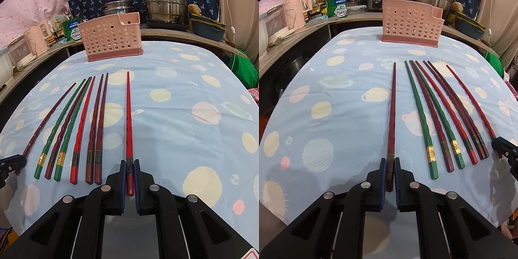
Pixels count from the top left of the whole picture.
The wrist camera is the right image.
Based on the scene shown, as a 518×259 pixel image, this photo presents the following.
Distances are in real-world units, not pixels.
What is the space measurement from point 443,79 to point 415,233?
25.9cm

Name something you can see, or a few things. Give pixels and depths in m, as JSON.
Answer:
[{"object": "dark red chopstick", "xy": [392, 104], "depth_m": 0.175}]

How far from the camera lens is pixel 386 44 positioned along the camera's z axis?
11.58 inches

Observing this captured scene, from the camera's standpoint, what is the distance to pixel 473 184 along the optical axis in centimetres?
12.1

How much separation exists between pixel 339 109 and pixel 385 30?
29.6cm

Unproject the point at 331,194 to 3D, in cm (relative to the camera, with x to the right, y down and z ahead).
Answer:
(-3.6, 4.0, 6.2)

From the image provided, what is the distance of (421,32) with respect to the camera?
27.5 centimetres

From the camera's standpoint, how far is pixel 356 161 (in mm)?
134

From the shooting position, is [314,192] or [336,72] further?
[336,72]

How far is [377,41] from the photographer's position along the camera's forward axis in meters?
0.31

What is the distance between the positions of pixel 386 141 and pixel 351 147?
4.3 centimetres

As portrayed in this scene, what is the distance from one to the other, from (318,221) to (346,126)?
0.13 metres

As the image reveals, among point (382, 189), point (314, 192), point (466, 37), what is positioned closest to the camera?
point (382, 189)

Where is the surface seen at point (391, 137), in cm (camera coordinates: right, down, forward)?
(0.4, 1.0, 14.5)

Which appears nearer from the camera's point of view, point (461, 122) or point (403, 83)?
point (461, 122)

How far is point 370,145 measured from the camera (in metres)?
0.14

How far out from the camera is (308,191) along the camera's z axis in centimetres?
11.0

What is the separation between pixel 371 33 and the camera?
0.36 meters
